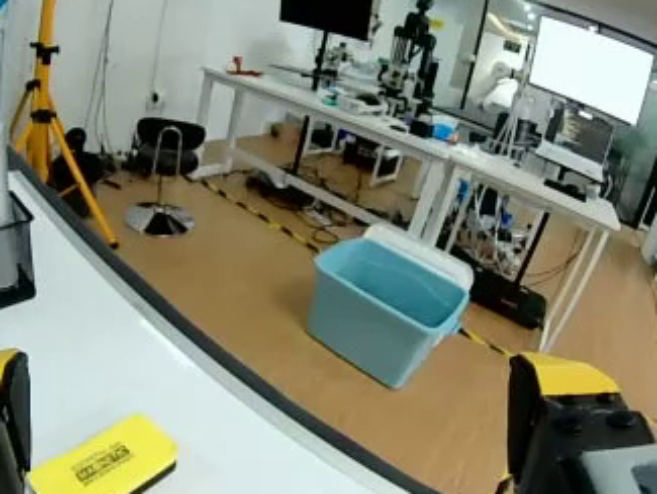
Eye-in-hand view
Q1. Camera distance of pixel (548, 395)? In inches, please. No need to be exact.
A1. approx. 3 in

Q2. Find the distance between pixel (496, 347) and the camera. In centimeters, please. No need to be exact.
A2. approx. 186 cm

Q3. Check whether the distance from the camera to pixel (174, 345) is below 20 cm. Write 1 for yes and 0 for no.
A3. 0

